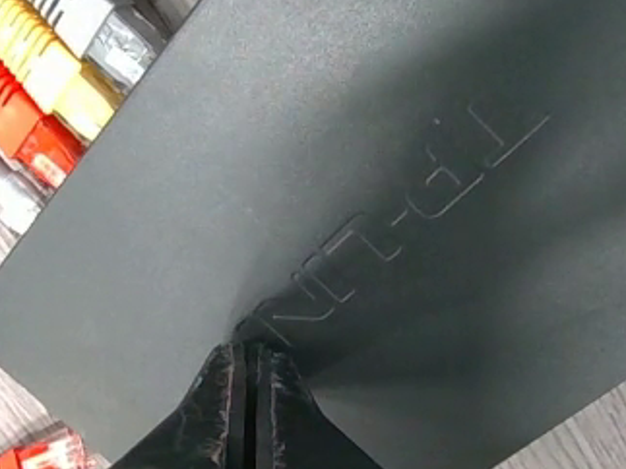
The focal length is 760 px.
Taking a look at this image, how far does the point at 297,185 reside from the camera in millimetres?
139

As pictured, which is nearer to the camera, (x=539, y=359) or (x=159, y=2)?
(x=539, y=359)

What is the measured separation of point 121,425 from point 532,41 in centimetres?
11.4

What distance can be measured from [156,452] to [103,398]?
0.08 m

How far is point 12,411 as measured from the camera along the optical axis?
0.20m

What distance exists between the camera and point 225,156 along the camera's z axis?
0.457 ft

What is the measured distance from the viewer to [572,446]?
6.95 inches

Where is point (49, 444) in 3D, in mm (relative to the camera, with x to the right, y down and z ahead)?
(-68, 54, 190)

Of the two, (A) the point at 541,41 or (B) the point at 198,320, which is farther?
(B) the point at 198,320

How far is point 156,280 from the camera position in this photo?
0.15 m

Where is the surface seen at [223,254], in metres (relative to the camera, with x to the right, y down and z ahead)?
(-0.017, 0.004, 0.146)

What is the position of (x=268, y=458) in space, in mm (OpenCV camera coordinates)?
(-5, 27, 88)

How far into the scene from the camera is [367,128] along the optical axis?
13.3 centimetres

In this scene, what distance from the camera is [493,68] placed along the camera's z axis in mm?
126

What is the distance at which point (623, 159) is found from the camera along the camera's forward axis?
12.7 centimetres

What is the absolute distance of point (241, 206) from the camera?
0.467 ft

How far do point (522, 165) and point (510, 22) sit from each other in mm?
23

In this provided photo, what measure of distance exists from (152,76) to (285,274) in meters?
0.04

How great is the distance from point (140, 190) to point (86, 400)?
52 millimetres

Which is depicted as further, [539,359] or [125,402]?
[125,402]
